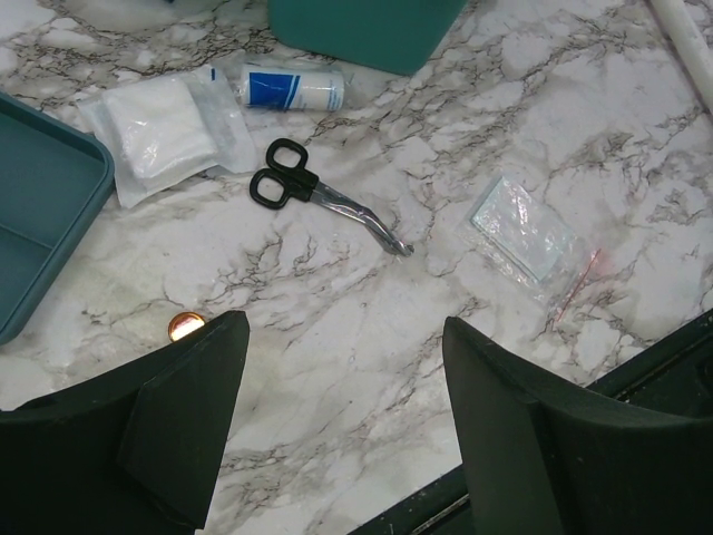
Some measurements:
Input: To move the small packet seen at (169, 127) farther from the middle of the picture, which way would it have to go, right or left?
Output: left
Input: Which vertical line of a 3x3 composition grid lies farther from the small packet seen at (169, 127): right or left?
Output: right
